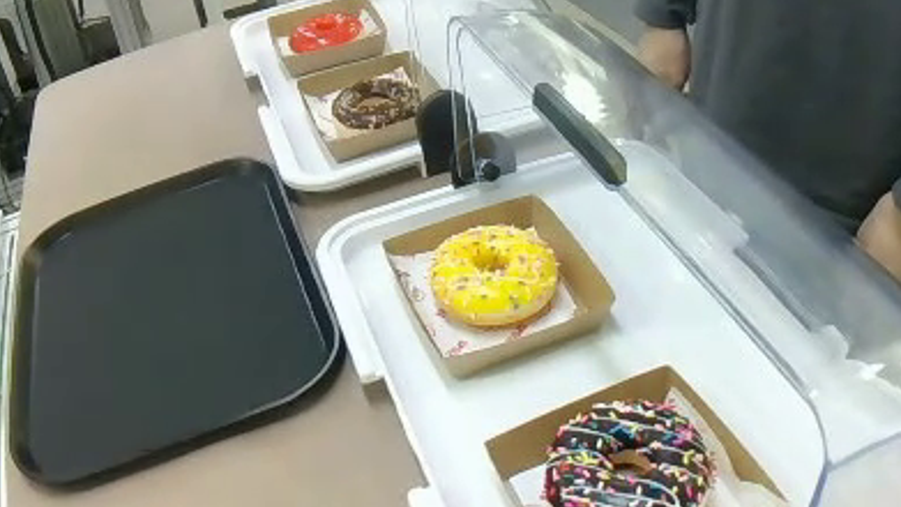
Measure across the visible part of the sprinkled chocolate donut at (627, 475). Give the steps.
True span: about 9.3 cm
Edges: (547, 474), (713, 474)
Span in pixels = 713 - 547 = 166 px
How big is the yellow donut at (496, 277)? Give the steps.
True span: about 8.9 cm
Edges: (432, 276), (556, 276)
Span in pixels = 556 - 432 = 124 px
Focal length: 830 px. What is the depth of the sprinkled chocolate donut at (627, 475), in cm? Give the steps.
Distance from the camera = focal length * true span / span in pixels = 830 * 9.3 / 166 = 46.5 cm
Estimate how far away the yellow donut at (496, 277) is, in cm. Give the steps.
Distance from the camera = focal length * true span / span in pixels = 830 * 8.9 / 124 = 59.6 cm
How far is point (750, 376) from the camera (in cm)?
53.9
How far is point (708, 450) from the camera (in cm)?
46.5
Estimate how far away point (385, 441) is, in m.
0.53
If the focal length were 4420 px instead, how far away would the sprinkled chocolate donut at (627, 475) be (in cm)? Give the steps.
Distance from the camera = focal length * true span / span in pixels = 4420 * 9.3 / 166 = 247.6 cm
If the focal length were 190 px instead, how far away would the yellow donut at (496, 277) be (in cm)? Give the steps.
Distance from the camera = focal length * true span / span in pixels = 190 * 8.9 / 124 = 13.6 cm
